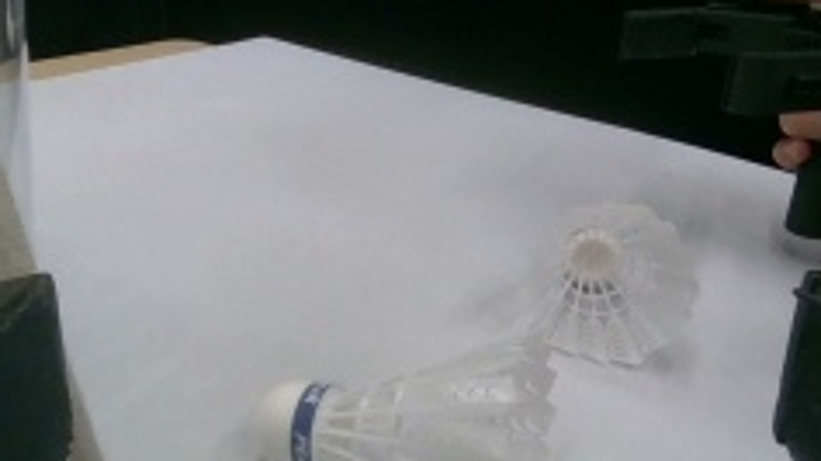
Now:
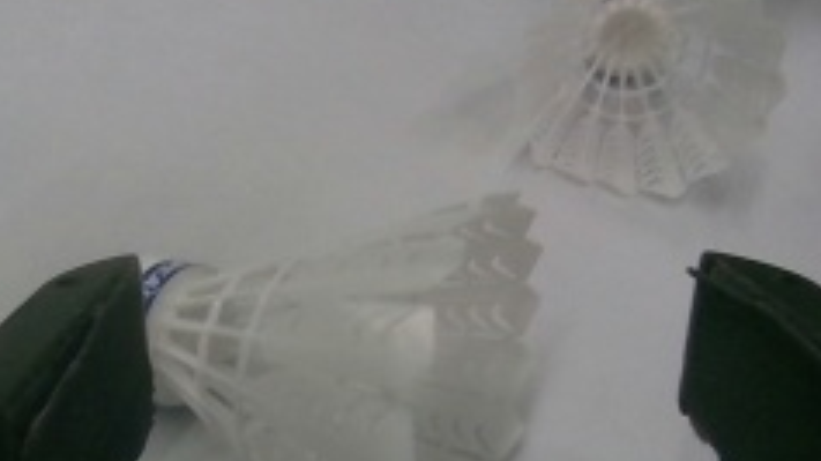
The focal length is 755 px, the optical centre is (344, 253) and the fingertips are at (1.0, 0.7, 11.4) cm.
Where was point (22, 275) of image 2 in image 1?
[196, 402]
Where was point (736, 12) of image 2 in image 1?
[662, 240]
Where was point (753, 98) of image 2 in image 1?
[680, 297]
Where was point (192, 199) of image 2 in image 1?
[303, 358]
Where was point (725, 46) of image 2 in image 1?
[659, 263]
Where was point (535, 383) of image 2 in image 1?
out of view
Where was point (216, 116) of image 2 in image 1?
[310, 305]
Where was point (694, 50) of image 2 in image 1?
[639, 266]
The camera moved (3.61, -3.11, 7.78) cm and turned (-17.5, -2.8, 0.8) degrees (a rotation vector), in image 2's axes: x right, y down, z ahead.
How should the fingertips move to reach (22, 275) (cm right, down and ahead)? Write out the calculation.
Match in image 1: (196, 402)
Lens distortion: small
Without the rotation = (196, 402) rotated by (17.5, 2.8, -0.8) degrees = (236, 171)
Shift in x = 236 − 22 = 214 px
Pixels from centre = 236 − 344 = -108 px
Depth = (focal length × move right − pixels from centre × move ahead) / shift = (755 × 3.61 − (-108) × 7.78) / 214 = (2725.55 − (-840.24)) / 214 = 3565.79 / 214 = 16.7 cm
Right of the camera = (x − centre x) × depth / focal length = (22 − 344) × 16.7 / 755 = -7.1 cm
Down from the camera = (y − centre y) × depth / focal length = (275 − 253) × 16.7 / 755 = 0.5 cm
From the fingertips = (right, down, depth) − fingertips = (-7.1, 0.5, 16.7) − (1.0, 0.7, 11.4) = (-8.1, -0.2, 5.3) cm
Would closing now pinch that exact spot? no
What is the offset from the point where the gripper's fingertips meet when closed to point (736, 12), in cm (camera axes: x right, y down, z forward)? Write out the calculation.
Match in image 1: (662, 240)
Lens distortion: small, but the parallax is too slight for a reliable depth
Depth by eye ≈ 18.2 cm
Right of the camera = (x − centre x) × depth / focal length = (736 − 344) × 18.2 / 755 = 9.4 cm
Down from the camera = (y − centre y) × depth / focal length = (12 − 253) × 18.2 / 755 = -5.8 cm
From the fingertips = (right, down, depth) − fingertips = (9.4, -5.8, 18.2) − (1.0, 0.7, 11.4) = (8.4, -6.5, 6.8) cm
Would closing now pinch that exact spot? no
